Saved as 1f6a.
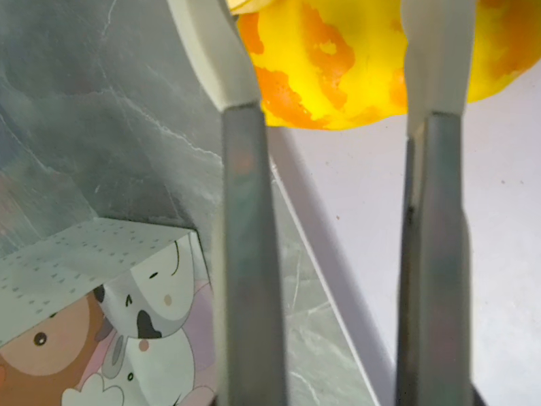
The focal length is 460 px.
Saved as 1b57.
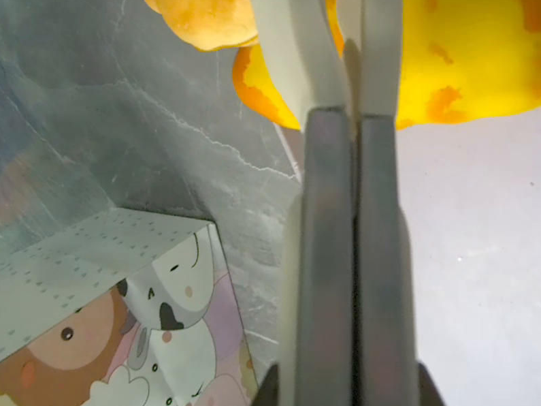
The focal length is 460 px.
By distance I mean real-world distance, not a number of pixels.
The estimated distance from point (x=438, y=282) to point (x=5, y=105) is 15.5 inches.
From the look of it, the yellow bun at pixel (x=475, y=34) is 4.3 inches from the camera.
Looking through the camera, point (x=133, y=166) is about 12.8 inches away.
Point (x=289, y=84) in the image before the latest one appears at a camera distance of 5.9 inches.
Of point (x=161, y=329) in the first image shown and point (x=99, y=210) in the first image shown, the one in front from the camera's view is point (x=161, y=329) in the first image shown.
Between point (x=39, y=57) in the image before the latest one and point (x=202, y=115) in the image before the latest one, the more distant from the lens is point (x=39, y=57) in the image before the latest one.
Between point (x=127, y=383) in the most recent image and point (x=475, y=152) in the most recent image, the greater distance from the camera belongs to point (x=127, y=383) in the most recent image.
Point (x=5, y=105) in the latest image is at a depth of 16.8 inches.
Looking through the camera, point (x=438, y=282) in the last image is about 7.4 inches away.
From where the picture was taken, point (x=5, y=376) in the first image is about 8.8 inches away.
